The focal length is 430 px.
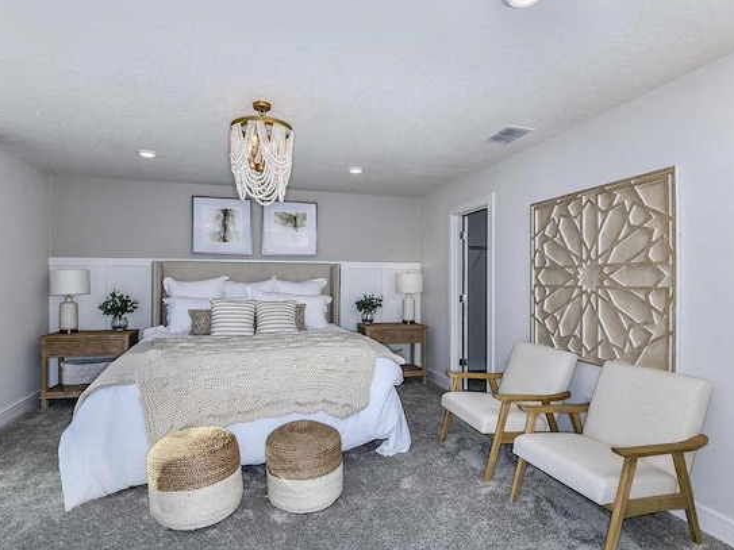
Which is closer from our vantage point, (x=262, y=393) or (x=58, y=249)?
(x=262, y=393)

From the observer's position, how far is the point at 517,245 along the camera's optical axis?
3838 millimetres

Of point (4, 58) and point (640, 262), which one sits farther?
point (640, 262)

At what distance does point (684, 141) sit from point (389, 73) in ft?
5.46

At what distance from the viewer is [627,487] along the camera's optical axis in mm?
1893

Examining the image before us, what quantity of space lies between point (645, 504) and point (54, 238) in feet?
18.8

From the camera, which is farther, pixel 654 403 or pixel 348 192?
pixel 348 192

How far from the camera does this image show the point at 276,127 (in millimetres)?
2614

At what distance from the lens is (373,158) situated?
402 centimetres

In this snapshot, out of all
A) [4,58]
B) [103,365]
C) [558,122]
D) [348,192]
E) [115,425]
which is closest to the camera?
[4,58]

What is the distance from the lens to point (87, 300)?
15.8 ft

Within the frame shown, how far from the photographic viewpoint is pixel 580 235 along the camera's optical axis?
3.08 meters

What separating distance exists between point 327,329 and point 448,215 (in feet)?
6.40

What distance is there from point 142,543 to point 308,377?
1.25 m

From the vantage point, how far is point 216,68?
2.27 m

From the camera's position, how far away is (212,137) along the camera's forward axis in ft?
11.3

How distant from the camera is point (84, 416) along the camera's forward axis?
2491 mm

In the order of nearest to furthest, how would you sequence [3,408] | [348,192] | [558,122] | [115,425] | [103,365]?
1. [115,425]
2. [558,122]
3. [3,408]
4. [103,365]
5. [348,192]

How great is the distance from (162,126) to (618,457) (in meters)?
3.59

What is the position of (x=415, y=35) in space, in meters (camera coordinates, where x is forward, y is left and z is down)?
(1.98, -0.22, -1.09)

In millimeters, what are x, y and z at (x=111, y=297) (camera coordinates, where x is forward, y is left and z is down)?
(4723, 2830, 256)

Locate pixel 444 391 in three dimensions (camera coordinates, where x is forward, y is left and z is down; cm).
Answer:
(489, -87, 132)

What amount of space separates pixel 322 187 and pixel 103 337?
2864mm
